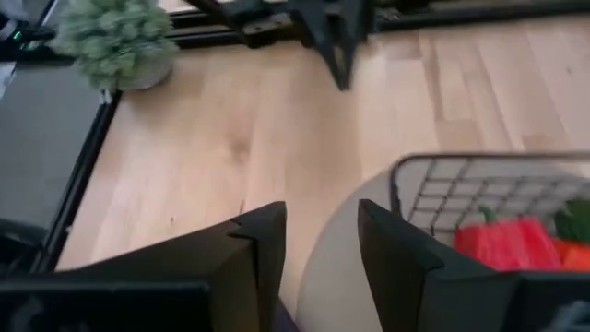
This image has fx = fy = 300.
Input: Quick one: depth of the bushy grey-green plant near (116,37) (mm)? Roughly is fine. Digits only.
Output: 379
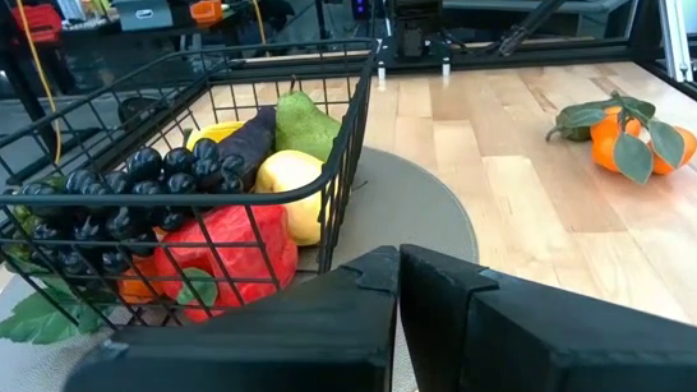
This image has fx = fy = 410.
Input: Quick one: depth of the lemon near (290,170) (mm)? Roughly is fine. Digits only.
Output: 315
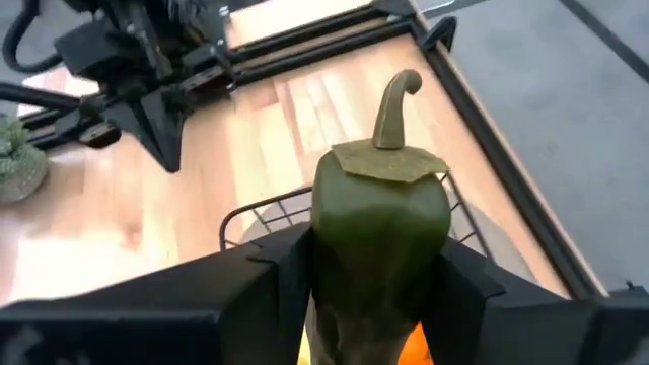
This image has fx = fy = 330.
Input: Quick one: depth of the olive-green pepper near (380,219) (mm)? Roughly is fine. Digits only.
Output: 77
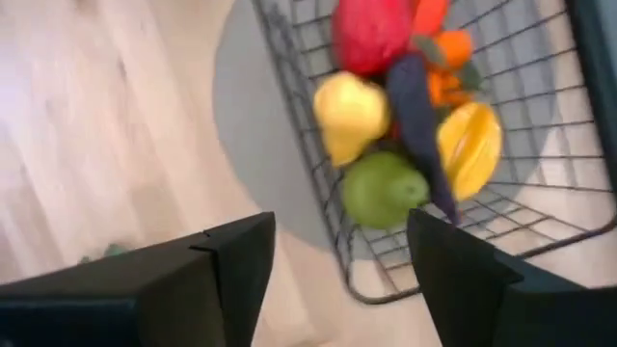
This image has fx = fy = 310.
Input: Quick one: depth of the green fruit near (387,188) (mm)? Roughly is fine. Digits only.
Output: 275
